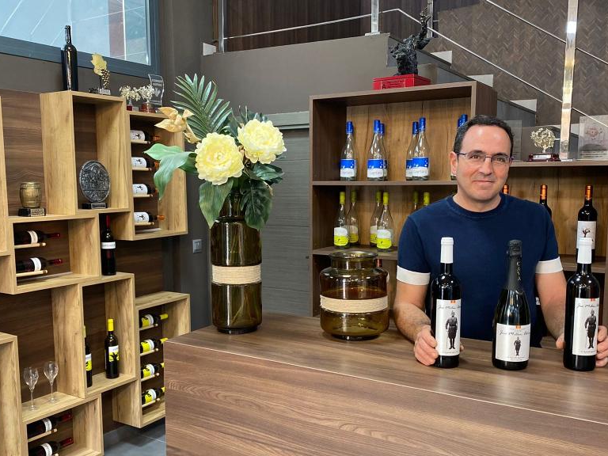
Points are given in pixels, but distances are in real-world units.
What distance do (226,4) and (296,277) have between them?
2.09m

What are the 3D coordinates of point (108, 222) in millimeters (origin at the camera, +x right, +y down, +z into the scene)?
(-1158, -30, 3411)

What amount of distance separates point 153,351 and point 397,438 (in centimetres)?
270

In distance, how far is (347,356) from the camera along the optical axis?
4.90 feet

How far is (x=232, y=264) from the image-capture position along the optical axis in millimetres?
1642

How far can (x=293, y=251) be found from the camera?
4117mm

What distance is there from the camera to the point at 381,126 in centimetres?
314

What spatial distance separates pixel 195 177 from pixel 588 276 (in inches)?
129

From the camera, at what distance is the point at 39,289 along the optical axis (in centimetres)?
288

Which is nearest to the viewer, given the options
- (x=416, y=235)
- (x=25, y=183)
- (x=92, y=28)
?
(x=416, y=235)

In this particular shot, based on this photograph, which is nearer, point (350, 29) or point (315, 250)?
point (315, 250)

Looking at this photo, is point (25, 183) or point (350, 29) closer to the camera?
point (25, 183)

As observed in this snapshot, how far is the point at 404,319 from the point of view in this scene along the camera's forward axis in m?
1.67

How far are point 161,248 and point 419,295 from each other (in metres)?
2.47

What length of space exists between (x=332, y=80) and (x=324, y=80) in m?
0.07

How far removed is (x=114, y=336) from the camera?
3.41 meters

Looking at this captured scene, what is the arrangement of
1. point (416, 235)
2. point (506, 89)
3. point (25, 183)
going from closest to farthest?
point (416, 235), point (25, 183), point (506, 89)

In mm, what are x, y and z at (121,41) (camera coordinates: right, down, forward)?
(-1166, -1191, 3677)

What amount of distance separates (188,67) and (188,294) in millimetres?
1630

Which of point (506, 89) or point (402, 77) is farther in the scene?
point (506, 89)

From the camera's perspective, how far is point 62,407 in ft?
10.0

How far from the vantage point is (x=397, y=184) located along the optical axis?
3.07m

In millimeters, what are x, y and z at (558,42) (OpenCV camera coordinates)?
(2175, -1588, 5068)
